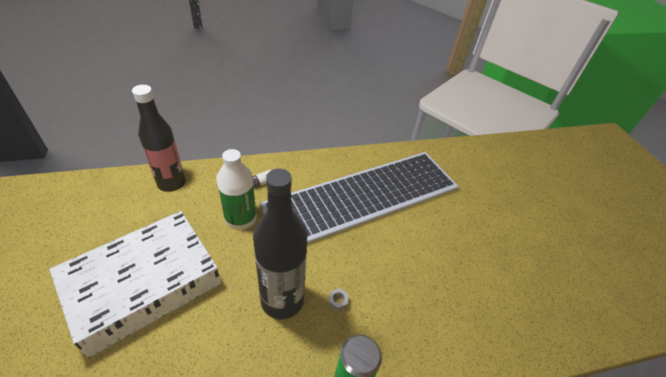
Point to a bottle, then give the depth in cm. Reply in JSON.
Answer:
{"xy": [158, 143], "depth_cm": 72.0}

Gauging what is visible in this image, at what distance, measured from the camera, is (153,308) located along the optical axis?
0.600 m

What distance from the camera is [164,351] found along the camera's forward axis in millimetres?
592

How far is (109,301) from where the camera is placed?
1.911 feet

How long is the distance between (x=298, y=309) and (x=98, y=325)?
29.6cm

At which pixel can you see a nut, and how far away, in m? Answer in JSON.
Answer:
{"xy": [335, 305], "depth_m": 0.650}

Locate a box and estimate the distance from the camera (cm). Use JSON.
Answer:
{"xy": [133, 282], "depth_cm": 60.8}

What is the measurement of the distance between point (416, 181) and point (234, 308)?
478 mm

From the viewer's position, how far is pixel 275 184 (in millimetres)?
441

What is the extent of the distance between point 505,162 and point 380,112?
132.5 centimetres

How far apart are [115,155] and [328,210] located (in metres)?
1.457

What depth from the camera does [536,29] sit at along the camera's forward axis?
145.4 centimetres

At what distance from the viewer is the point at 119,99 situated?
211.4 centimetres

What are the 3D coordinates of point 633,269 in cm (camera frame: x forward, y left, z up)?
(77.4, -60.9, -16.5)

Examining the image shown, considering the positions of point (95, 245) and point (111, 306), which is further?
point (95, 245)

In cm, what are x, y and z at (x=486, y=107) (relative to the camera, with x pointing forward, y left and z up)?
(152.2, -61.2, 32.4)

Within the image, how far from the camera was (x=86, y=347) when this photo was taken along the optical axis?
55.9 cm

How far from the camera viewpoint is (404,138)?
6.833 feet

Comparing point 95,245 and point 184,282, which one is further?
point 95,245

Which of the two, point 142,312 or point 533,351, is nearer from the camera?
point 142,312
